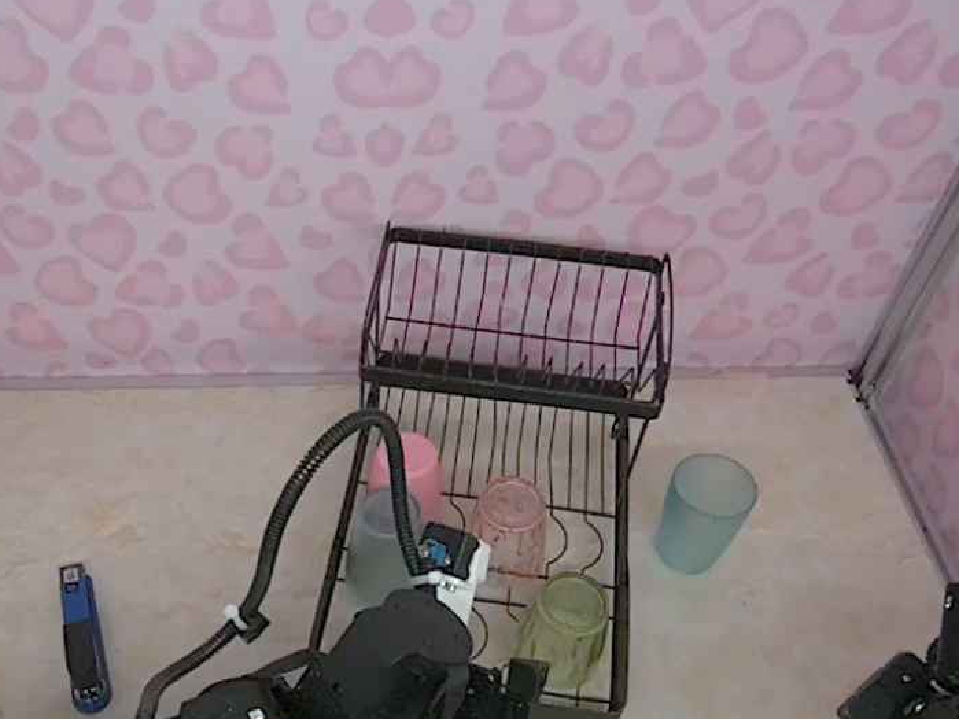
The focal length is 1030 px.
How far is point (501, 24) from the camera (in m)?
0.944
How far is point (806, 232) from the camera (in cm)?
111.6
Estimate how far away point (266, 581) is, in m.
0.600
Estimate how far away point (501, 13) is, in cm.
93.8
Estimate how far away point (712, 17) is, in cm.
94.0
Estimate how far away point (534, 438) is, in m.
1.140
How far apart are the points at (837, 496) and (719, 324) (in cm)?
23.9
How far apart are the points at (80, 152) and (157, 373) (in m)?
0.304
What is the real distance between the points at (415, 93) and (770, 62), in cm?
33.6
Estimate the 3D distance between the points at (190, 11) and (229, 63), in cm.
6.0
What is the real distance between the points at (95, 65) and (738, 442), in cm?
80.7
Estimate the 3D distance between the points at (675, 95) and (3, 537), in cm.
81.5
